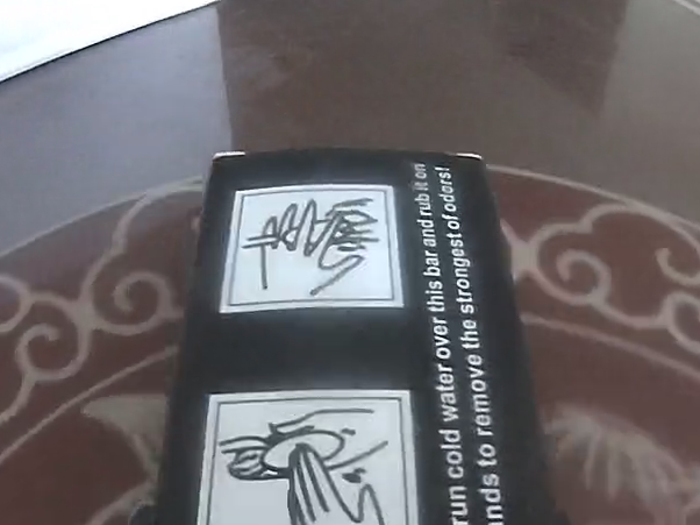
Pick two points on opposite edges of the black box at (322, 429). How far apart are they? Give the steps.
Real size ≈ 5.4 cm
Edges: (167, 429), (538, 430)
Size in pixels = sqrt((538 - 167)^2 + (430 - 429)^2) = 371 px
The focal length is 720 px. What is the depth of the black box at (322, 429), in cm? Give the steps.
Distance = focal length * real size / size in pixels = 720 * 5.4 / 371 = 10.5 cm
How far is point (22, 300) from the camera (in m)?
0.162
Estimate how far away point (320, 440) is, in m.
0.100
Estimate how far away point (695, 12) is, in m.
0.274
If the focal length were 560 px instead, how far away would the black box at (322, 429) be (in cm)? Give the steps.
Distance = focal length * real size / size in pixels = 560 * 5.4 / 371 = 8.2 cm
